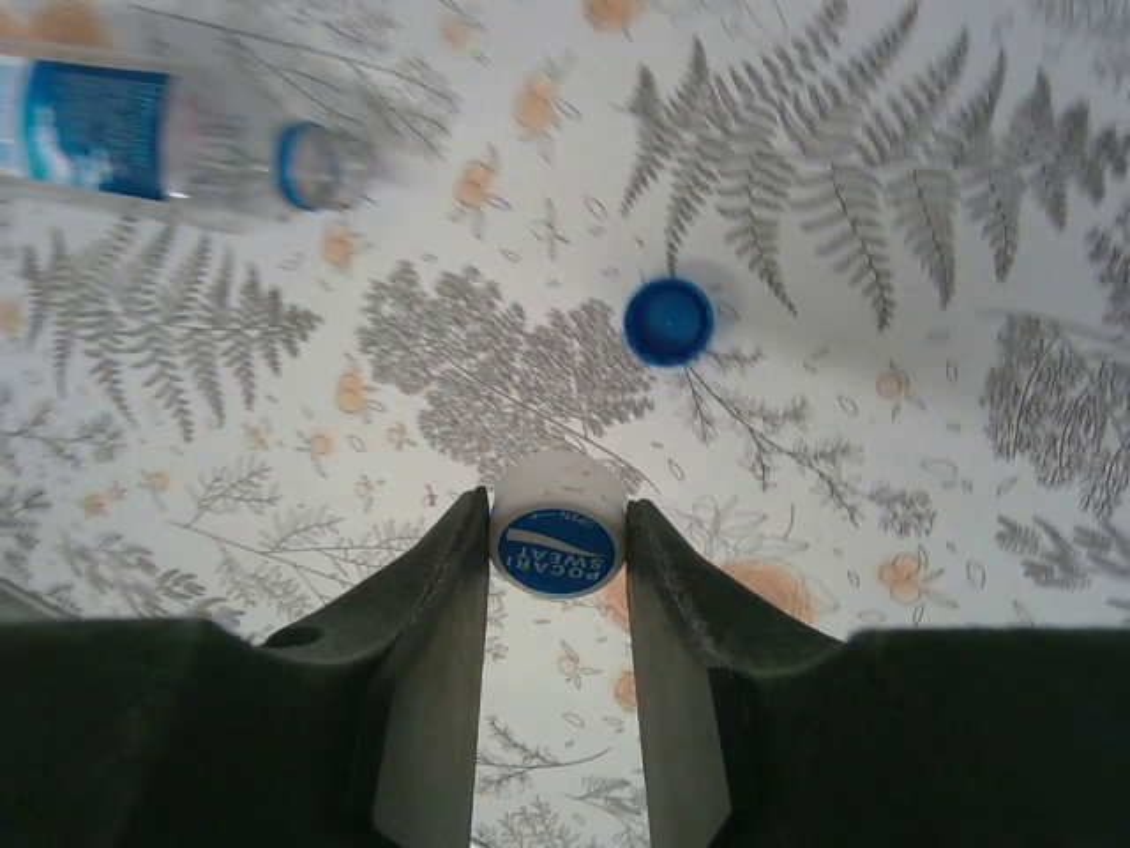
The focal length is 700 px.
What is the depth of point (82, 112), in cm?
23.1
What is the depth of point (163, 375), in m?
0.31
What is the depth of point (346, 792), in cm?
4.6
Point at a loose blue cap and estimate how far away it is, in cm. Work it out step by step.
Pixel: (670, 320)
Edge pixels: (624, 321), (714, 321)
Size in pixels = 714 - 624 = 90 px
Physical size ≈ 3.1 cm
Depth = focal length * physical size / size in pixels = 700 * 3.1 / 90 = 24.1 cm
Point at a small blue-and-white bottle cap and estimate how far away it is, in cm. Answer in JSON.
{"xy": [555, 545], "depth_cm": 13.8}
